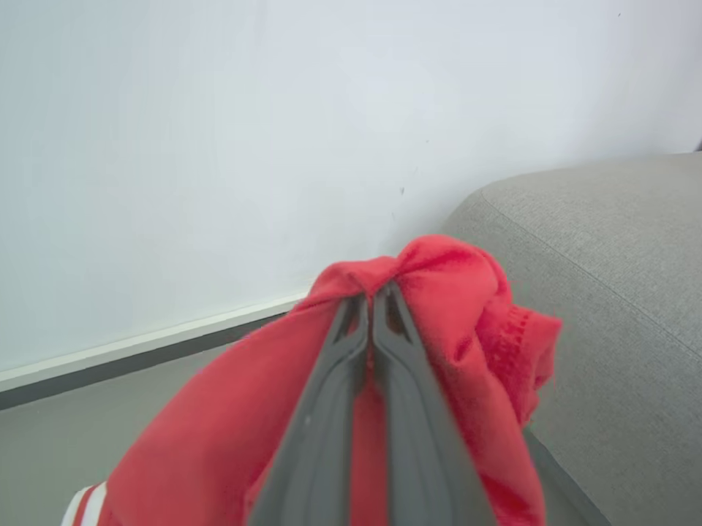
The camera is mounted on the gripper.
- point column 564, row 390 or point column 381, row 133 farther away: Point column 381, row 133.
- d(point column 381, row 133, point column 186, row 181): 27 cm.
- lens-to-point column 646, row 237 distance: 39 cm.
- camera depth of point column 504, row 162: 68 cm.
